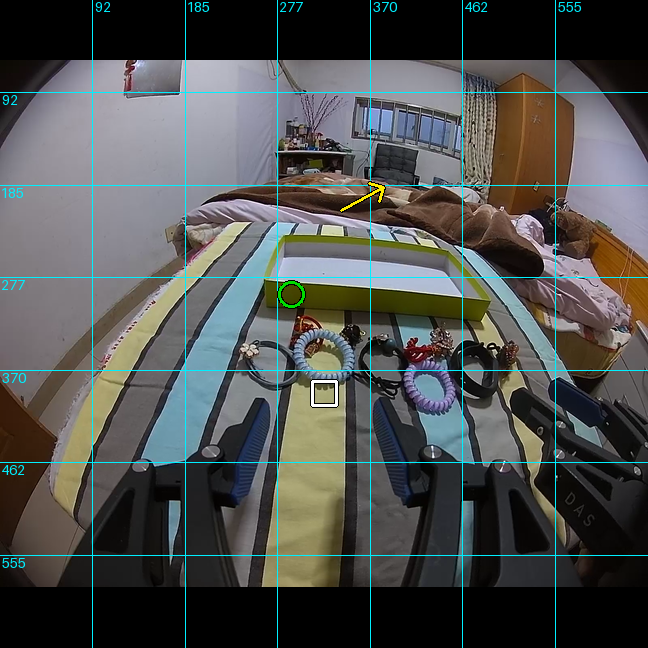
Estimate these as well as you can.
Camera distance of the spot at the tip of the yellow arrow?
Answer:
108.9 centimetres
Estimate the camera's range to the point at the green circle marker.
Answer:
26.2 centimetres
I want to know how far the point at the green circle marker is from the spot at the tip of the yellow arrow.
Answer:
116.8 centimetres
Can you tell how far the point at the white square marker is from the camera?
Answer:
19.5 centimetres
